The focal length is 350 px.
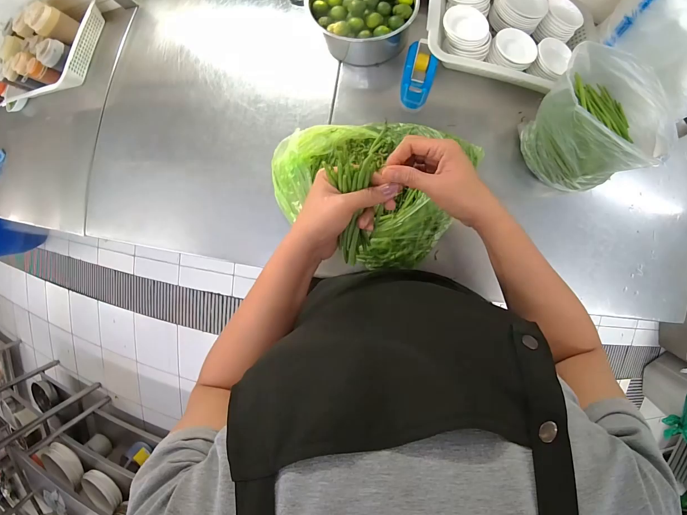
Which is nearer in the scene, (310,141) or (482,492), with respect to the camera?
(482,492)

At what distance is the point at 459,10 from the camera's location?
0.431 metres

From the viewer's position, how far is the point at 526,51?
1.470ft

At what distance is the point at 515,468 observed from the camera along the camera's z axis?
15.9 cm

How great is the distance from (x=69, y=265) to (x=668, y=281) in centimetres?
264.5

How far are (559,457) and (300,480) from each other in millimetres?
161

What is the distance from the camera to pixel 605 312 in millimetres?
544

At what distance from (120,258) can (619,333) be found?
105.00 inches

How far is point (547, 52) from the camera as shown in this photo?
0.415 meters

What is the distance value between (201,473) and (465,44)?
2.060ft

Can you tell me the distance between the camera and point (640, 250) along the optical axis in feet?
1.710

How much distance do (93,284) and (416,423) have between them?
2.065m

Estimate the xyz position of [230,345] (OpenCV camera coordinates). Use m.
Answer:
(-0.132, 0.103, 0.380)

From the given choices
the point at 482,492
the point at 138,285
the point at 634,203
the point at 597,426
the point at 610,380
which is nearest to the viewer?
the point at 482,492

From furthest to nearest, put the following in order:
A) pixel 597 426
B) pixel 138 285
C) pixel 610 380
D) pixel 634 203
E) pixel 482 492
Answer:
pixel 138 285, pixel 634 203, pixel 610 380, pixel 597 426, pixel 482 492

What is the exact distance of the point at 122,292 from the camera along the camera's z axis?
61.89 inches

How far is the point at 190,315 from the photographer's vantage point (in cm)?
157.6

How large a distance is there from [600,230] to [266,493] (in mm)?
675

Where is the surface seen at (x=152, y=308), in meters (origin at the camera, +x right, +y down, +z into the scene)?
(-0.997, 0.267, 1.589)

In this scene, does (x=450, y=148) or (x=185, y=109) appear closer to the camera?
(x=450, y=148)

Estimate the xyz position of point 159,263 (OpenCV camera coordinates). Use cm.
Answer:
(-90.8, 3.2, 153.0)

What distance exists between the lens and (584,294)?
0.542 m
